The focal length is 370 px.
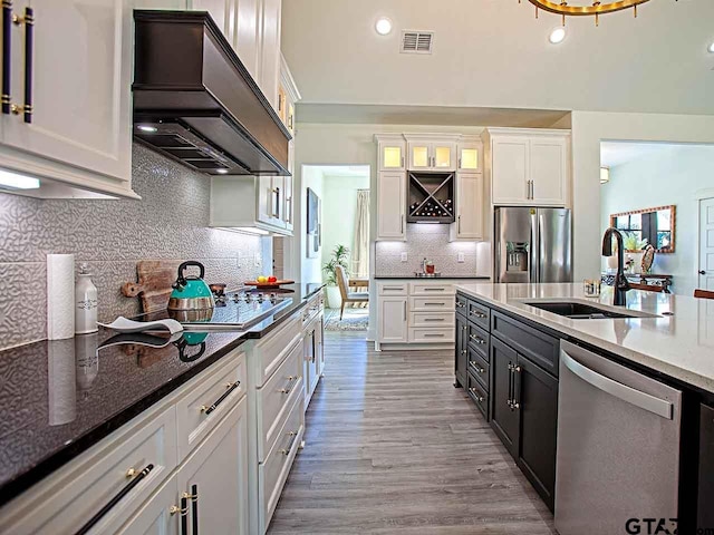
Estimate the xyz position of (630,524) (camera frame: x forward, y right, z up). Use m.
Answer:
(1.12, 0.83, -0.78)

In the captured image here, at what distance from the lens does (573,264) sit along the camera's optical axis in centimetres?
471

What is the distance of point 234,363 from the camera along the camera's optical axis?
4.11ft

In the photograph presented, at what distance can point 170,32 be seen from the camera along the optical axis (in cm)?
121

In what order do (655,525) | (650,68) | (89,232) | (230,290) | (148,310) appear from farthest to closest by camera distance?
1. (650,68)
2. (230,290)
3. (148,310)
4. (89,232)
5. (655,525)

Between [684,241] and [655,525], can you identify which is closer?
[655,525]

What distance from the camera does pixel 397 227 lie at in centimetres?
488

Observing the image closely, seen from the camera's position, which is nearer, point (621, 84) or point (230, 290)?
point (230, 290)

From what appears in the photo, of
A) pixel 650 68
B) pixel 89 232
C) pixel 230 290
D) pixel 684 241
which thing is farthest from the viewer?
pixel 684 241

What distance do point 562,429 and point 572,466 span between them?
14 centimetres

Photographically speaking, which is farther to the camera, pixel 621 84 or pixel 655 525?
pixel 621 84

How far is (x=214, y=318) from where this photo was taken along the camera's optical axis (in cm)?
157

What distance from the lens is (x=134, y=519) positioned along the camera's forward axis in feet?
2.30

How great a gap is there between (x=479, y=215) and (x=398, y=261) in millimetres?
1233

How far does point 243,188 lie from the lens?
95.2 inches

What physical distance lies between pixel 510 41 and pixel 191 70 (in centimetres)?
398

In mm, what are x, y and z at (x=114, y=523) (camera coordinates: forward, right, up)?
(650, -424, -448)

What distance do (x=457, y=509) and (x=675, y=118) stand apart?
575 centimetres

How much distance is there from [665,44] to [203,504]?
233 inches

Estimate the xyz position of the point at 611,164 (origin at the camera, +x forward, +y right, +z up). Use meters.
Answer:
(8.62, 5.91, 2.39)

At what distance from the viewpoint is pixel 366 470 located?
2088 millimetres

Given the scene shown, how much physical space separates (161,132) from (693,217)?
8.60 metres

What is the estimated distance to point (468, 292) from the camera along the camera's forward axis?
2.96 metres
